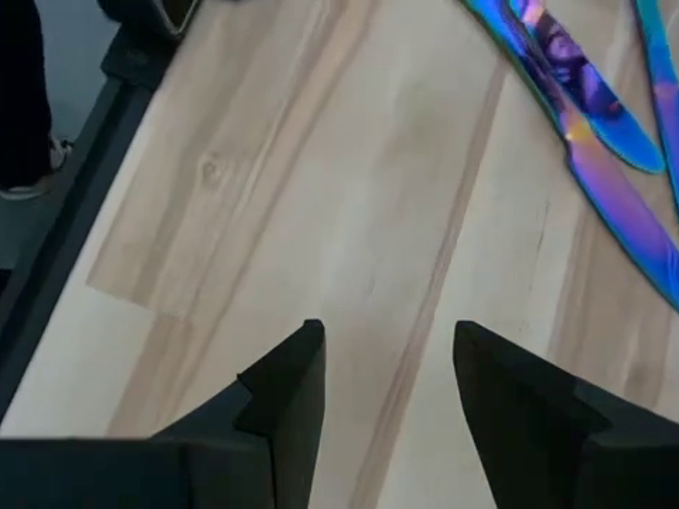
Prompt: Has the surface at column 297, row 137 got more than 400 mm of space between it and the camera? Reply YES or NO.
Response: NO

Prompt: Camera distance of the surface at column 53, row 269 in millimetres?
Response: 177 mm

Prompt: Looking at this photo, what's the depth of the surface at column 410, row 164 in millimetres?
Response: 197 mm

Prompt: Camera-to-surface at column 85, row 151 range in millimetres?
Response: 185 mm

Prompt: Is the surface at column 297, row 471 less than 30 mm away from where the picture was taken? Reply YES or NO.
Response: NO

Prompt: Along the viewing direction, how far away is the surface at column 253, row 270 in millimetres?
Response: 184 mm

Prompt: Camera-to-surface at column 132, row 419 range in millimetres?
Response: 171 mm

